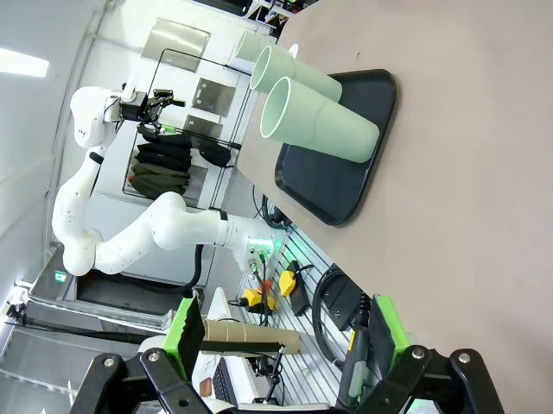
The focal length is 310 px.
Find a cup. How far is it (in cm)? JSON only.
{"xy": [300, 116], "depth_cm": 37.1}
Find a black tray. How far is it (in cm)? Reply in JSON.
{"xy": [327, 183], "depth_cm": 54.6}
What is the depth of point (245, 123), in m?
4.372
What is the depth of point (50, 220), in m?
3.832
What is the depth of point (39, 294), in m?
3.100
